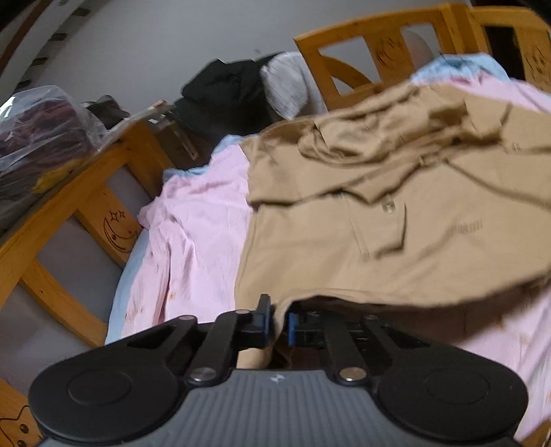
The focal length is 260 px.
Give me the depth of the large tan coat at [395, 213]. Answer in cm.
Estimated at 24.2 centimetres.

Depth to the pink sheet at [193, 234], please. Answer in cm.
Depth: 38.3 centimetres.

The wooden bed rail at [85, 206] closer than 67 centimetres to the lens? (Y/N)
Y.

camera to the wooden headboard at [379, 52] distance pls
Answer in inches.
Somewhere near 20.8 inches.

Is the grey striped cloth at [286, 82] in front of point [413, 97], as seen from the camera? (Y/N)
N.

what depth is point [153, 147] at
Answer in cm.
It's roughly 63.8 centimetres from the lens.

